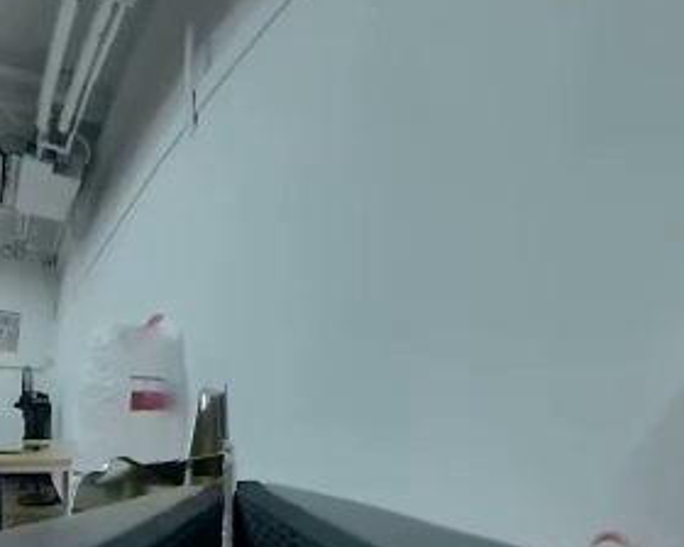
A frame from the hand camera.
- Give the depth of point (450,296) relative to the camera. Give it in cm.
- 54.2 cm.
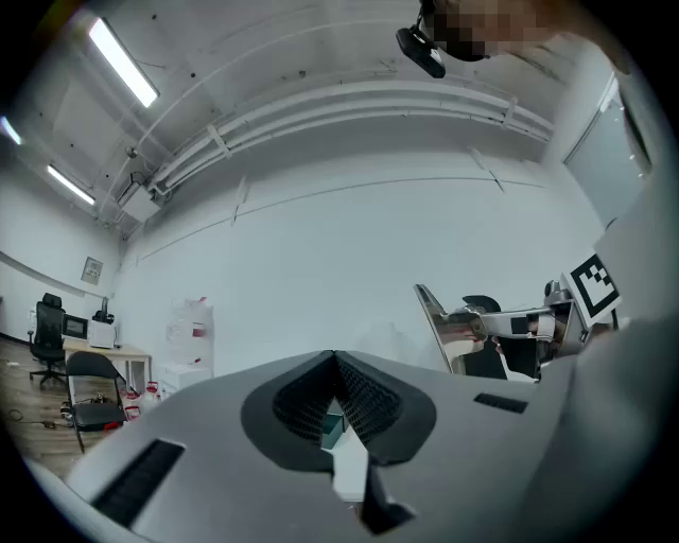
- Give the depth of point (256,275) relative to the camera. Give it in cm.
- 111.4 cm.
